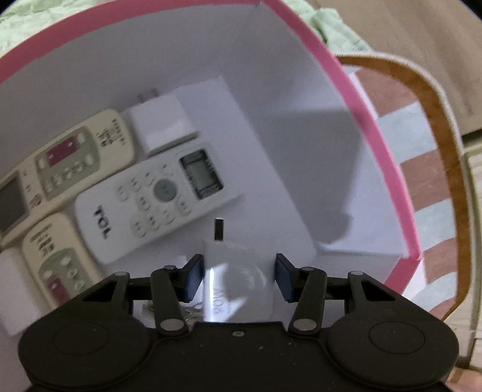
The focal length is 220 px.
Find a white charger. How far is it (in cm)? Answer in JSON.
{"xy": [240, 274], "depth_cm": 11.9}
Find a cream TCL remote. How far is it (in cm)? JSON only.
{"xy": [98, 147], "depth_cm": 13.2}
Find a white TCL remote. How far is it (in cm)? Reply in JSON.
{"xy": [148, 200], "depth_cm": 14.1}
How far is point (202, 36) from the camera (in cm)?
11.9
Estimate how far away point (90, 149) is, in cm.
13.0
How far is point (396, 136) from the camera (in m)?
0.222
